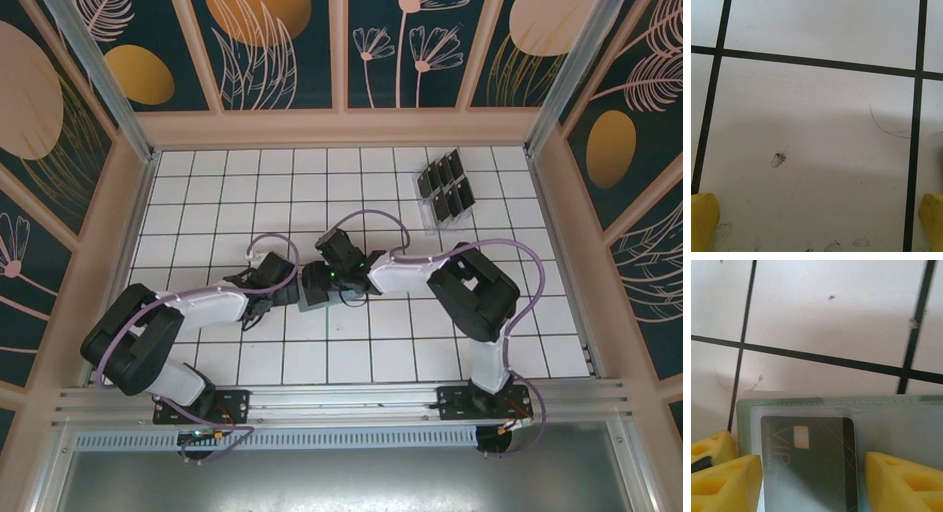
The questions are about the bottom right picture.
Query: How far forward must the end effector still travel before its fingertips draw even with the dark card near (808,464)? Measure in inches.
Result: 0.4
